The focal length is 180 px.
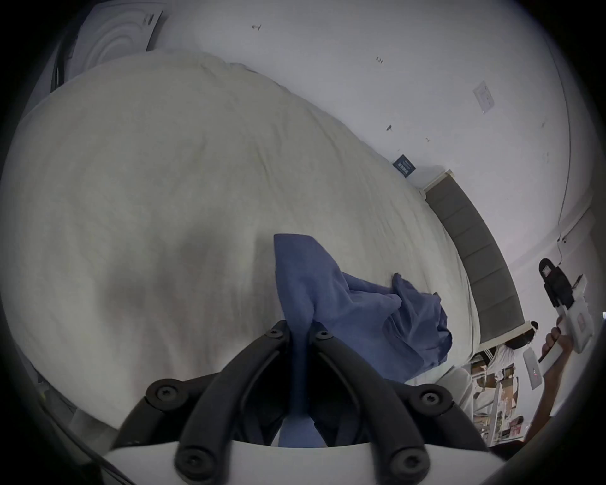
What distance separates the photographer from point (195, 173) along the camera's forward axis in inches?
6.86

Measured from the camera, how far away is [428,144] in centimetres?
92.4

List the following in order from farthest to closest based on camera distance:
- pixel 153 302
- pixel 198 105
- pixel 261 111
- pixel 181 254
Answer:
1. pixel 261 111
2. pixel 198 105
3. pixel 181 254
4. pixel 153 302

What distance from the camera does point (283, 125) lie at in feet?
1.18

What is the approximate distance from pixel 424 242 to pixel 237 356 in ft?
2.20

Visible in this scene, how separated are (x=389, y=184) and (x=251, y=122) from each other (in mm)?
558

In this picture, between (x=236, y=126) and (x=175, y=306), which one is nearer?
(x=175, y=306)

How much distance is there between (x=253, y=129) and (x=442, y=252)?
87.2 cm

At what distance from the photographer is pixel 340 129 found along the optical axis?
682mm

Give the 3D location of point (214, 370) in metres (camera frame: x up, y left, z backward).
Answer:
(-0.096, 0.068, -0.103)

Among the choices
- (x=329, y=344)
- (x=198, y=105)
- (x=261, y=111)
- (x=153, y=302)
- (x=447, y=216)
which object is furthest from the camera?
(x=447, y=216)

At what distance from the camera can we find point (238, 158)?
0.735 feet

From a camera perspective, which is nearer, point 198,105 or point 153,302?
point 153,302

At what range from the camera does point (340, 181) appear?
368 mm

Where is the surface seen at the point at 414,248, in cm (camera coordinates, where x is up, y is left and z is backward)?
(-1.3, -32.1, -45.8)

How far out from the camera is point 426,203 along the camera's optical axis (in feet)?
3.43

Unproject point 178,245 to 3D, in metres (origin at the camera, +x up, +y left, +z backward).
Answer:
(-0.002, 0.109, -0.133)

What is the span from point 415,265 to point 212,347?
47.3 centimetres

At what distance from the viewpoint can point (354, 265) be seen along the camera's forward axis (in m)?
0.26

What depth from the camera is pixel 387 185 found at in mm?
607

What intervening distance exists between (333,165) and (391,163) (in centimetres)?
95.5

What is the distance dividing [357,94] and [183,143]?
1009 mm

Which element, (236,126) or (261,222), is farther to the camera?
(236,126)
